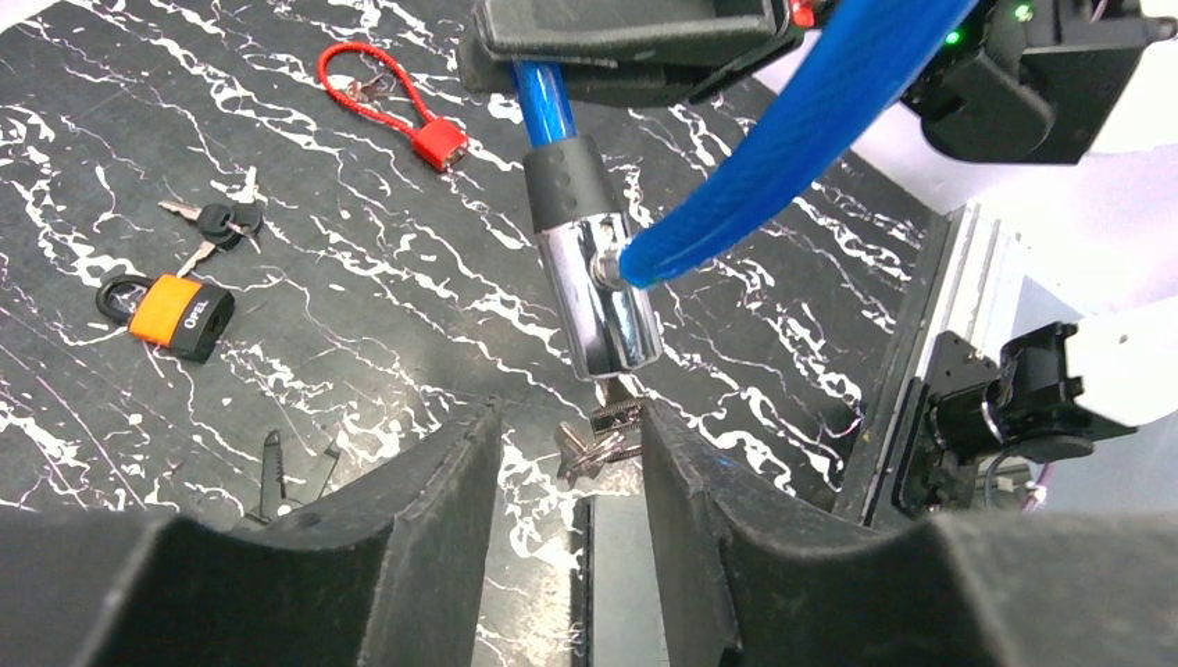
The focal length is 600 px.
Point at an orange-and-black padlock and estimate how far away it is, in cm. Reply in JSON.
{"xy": [178, 320], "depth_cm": 36.1}
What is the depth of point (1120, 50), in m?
0.207
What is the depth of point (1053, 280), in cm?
67.9
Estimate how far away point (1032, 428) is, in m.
0.446
